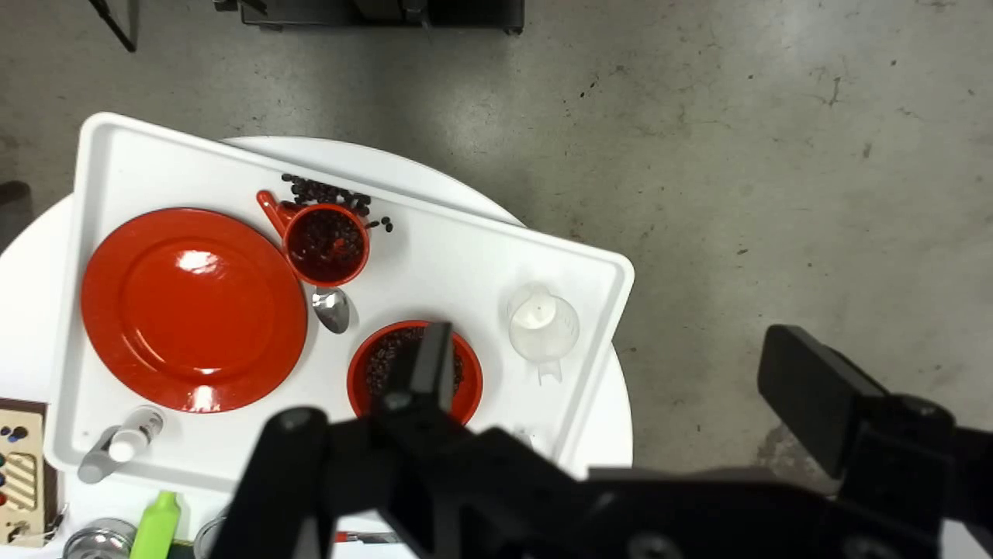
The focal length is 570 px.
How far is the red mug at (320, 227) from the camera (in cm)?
60.7
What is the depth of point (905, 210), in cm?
153.9
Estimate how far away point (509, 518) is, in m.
0.083
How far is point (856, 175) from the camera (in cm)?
151.2
